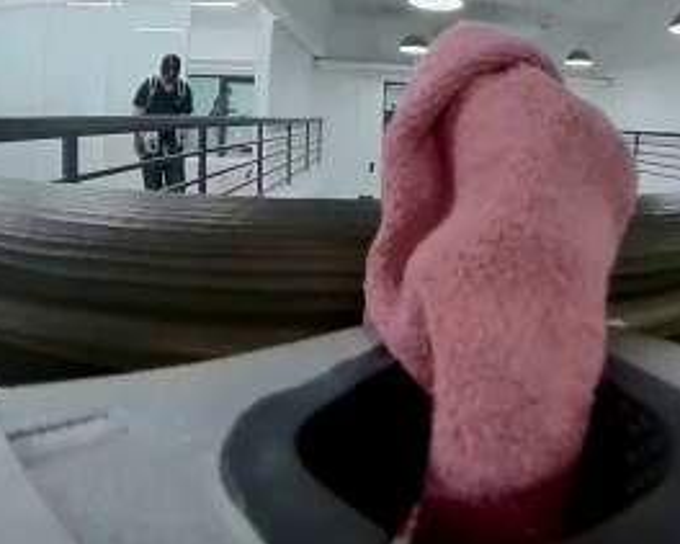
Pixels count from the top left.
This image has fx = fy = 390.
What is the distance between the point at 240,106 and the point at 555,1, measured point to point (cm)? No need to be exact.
617 cm
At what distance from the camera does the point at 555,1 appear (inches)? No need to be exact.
176 in
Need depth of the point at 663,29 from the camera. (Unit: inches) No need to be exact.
142 in
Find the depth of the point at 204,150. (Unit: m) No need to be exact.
2.60 m
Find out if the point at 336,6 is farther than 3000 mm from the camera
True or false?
true
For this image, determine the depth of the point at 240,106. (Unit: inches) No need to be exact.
290 in
